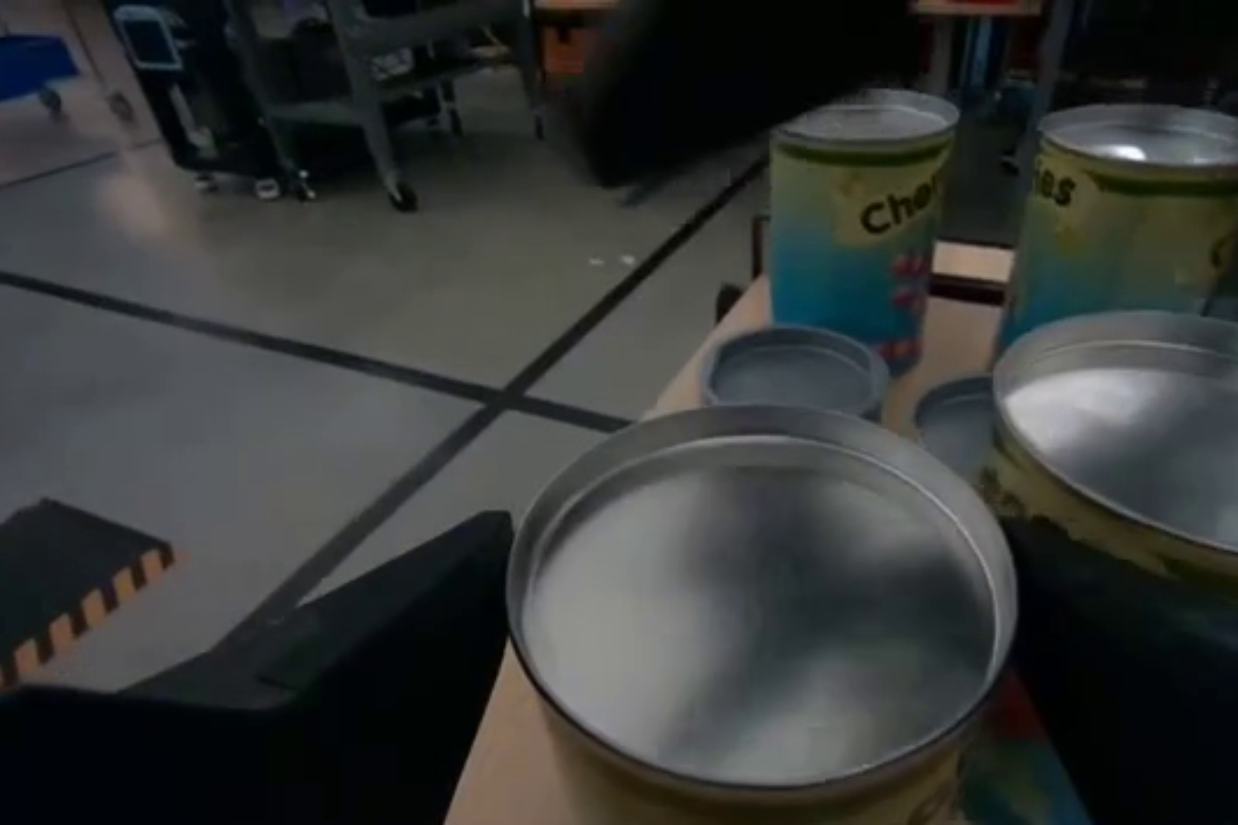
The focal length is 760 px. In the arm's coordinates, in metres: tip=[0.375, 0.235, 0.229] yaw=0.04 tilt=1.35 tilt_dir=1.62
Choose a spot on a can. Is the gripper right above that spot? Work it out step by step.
Can: at (761, 593)
Where the gripper would land: (770, 558)
Error right in the image ≈ -0.002 m
Error up in the image ≈ -0.009 m
Image right, in the arm's axes = (cos(yaw), sin(yaw)) = (cos(0.04), sin(0.04)) = (0.999, 0.040)
Image up, in the arm's axes = (-sin(yaw), cos(yaw)) = (-0.040, 0.999)
Move = error right × image right + error up × image up = -0.002 × (0.999, 0.040) + (-0.009) × (-0.040, 0.999) = (-0.002, -0.009) m
New position = tip + move = (0.375, 0.235) + (-0.002, -0.009) = (0.373, 0.226) m
Distance to move = √((-0.002)² + (-0.009)²) = 0.009 m
Lined up (within 0.02 m)? 0.009 < 0.02, so yes
